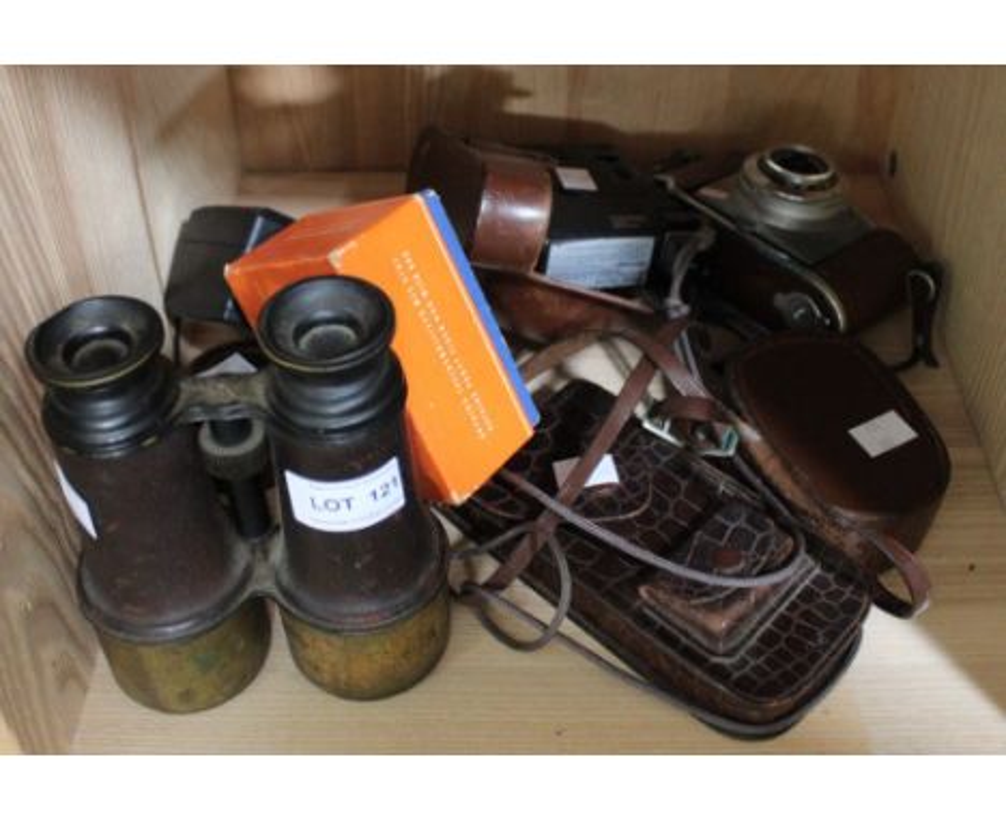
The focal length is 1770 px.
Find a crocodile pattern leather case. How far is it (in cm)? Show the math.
Location: (669, 610)
Opposite edges: (527, 446), (828, 683)
Apparent span = √((828 − 527)² + (683 − 446)²) = 383 px
Actual span ≈ 15.1 cm
Distance from the camera = focal length × actual span / apparent span = 1770 × 15.1 / 383 = 69.8 cm
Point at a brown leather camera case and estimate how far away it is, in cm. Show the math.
Location: (843, 433)
Opposite edges: (753, 345), (931, 521)
Apparent span = √((931 − 753)² + (521 − 345)²) = 250 px
Actual span ≈ 10.5 cm
Distance from the camera = focal length × actual span / apparent span = 1770 × 10.5 / 250 = 74.3 cm
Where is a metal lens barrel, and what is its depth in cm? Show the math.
Location: (349, 495)
Opposite edges: (319, 280), (375, 698)
Apparent span = √((375 − 319)² + (698 − 280)²) = 422 px
Actual span ≈ 14.6 cm
Distance from the camera = focal length × actual span / apparent span = 1770 × 14.6 / 422 = 61.2 cm
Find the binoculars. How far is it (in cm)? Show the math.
Location: (220, 508)
Opposite edges: (78, 302), (400, 689)
Apparent span = √((400 − 78)² + (689 − 302)²) = 503 px
Actual span ≈ 17.7 cm
Distance from the camera = focal length × actual span / apparent span = 1770 × 17.7 / 503 = 62.3 cm
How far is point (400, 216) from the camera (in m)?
0.656
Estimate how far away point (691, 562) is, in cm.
69.9
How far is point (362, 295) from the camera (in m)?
0.600
